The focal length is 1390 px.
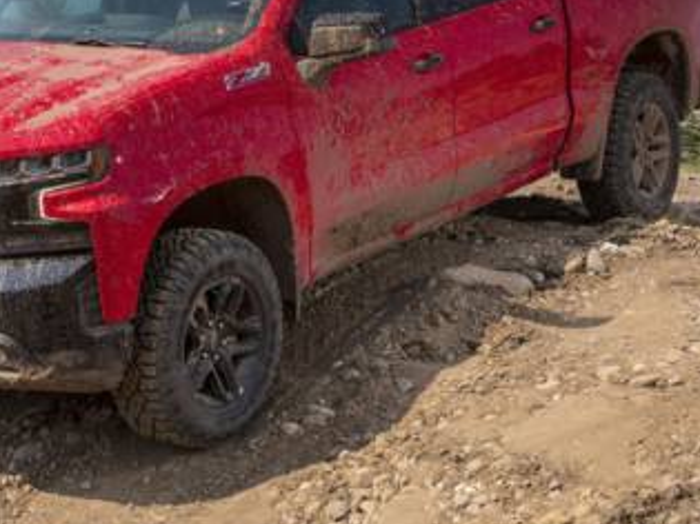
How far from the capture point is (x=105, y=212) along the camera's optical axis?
4622mm

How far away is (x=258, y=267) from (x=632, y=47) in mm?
3440

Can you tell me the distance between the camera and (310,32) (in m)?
5.49

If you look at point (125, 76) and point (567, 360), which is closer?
point (125, 76)

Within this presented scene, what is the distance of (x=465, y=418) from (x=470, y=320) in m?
1.00

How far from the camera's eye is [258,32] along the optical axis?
5.37 meters

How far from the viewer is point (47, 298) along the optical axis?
459cm

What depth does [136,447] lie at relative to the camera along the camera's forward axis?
18.2 feet

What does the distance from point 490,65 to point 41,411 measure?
8.54 ft

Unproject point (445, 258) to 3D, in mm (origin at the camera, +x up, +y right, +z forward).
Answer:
(20, 510, 7601)

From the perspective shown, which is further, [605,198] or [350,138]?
[605,198]

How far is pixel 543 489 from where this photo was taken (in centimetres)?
494

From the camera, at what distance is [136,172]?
4.72 meters

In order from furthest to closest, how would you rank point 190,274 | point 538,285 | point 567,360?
point 538,285, point 567,360, point 190,274

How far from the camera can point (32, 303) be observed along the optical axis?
15.0 ft

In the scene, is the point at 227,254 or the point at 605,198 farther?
the point at 605,198

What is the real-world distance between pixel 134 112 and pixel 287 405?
5.33 ft

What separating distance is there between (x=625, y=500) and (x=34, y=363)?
2.00 metres

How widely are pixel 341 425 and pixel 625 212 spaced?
10.2ft

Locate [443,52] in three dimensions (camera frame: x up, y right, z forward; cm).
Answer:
(94, 41, 624)

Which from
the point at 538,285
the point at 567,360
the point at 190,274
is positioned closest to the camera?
the point at 190,274

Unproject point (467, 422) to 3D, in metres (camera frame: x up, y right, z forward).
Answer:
(-0.63, 0.46, 5.56)

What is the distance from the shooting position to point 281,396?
5900mm
